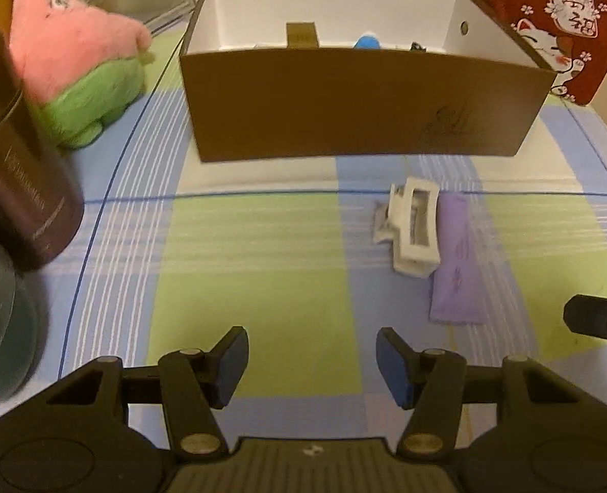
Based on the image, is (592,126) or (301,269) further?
(592,126)

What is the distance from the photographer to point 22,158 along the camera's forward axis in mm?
212

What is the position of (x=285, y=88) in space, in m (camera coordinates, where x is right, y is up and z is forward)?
(-0.014, 0.124, 0.282)

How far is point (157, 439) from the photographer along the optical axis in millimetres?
205

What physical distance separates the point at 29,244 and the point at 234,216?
0.180 m

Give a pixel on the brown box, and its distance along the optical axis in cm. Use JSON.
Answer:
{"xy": [359, 107], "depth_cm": 30.6}

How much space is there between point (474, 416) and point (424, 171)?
0.229 meters

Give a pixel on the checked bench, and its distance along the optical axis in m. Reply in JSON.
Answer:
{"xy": [272, 265], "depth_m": 0.289}

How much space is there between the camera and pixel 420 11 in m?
0.440

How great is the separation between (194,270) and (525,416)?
25.8 cm

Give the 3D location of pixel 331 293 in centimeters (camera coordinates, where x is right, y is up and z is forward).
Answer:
(2.1, -3.5, 27.7)

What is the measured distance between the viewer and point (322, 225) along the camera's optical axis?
311mm

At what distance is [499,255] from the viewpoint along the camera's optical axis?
300 mm

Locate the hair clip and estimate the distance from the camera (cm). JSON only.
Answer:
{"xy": [412, 230], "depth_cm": 28.2}

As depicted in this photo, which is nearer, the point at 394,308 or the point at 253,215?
the point at 394,308

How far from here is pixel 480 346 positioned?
0.831ft

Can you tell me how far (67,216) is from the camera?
281mm

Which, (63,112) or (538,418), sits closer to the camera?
(538,418)

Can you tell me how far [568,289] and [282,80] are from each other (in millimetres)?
305

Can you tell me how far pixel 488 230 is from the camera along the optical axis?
315 millimetres

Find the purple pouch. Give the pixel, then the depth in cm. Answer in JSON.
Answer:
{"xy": [458, 270], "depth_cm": 27.2}
